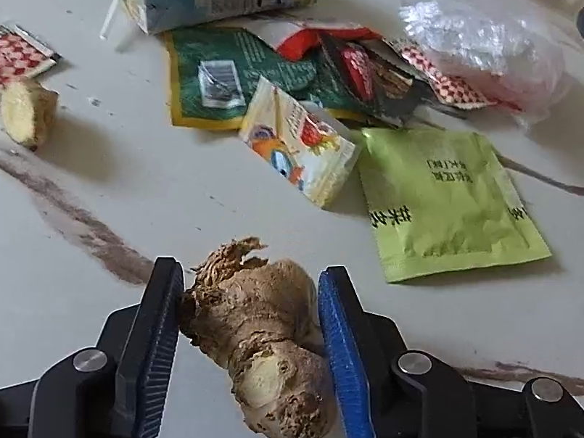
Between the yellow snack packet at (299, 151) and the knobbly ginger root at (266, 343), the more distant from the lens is the yellow snack packet.
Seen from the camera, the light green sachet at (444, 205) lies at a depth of 8.0 inches.
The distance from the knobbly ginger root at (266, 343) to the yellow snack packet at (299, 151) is 4.3 inches.
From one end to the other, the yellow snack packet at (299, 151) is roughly 2.3 inches.
